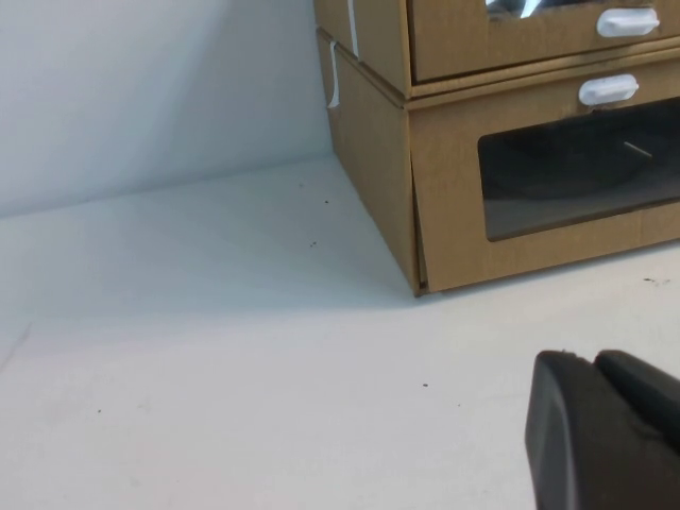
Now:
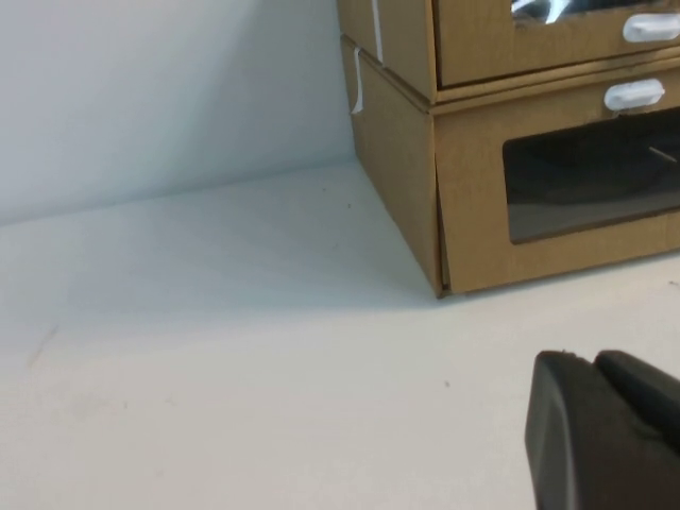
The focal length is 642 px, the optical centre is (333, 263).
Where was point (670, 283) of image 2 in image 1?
[646, 278]
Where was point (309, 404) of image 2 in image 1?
[284, 405]
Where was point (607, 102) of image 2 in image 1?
[581, 97]
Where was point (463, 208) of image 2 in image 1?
[439, 205]
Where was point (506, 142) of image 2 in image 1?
[482, 138]
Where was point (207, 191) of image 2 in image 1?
[182, 188]
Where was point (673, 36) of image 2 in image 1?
[646, 31]
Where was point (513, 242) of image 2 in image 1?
[490, 239]
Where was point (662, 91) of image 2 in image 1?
[636, 87]
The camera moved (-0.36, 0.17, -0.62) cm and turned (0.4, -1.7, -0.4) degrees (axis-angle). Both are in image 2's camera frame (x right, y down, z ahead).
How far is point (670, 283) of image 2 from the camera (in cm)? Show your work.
Match in image 1: (646, 278)
Lens distortion: small
Corrected for the turn = (646, 278) rotated by (-0.4, 1.7, 0.4) degrees = (670, 285)
Shift in y = 285 − 283 = 2 px, too small to triangulate
Depth by eye ≈ 44.6 cm
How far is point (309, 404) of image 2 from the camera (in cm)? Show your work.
Match in image 1: (284, 405)
Lens distortion: small
Corrected for the turn = (284, 405) rotated by (-0.4, 1.7, 0.4) degrees = (302, 409)
Shift in x = 302 − 309 = -7 px, too small to triangulate
Depth by eye ≈ 38.0 cm
